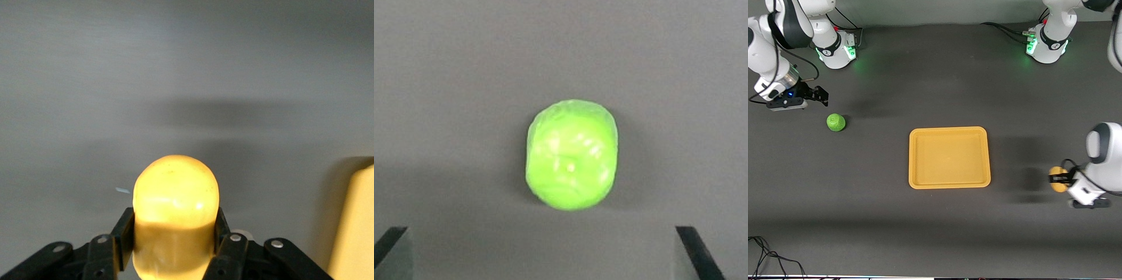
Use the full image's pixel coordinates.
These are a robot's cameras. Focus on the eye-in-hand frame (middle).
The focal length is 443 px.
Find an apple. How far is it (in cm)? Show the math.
Location: (572, 153)
Opposite edges: (569, 210), (575, 99)
Size in the image = √((575 − 569)² + (210 − 99)²) = 111 px
Actual size ≈ 8.1 cm
Depth = focal length × actual size / size in the image = 443 × 8.1 / 111 = 32.3 cm
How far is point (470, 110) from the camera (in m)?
0.355
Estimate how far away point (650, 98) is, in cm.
34.8
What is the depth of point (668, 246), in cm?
36.3
